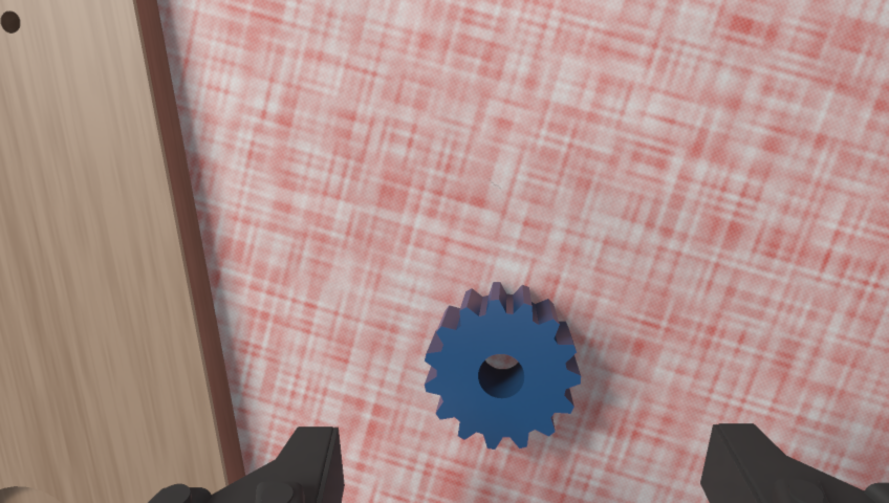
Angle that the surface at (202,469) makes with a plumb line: 90 deg
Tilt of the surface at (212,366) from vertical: 0 deg
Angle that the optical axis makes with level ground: 79 deg
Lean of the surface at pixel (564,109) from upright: 90 deg
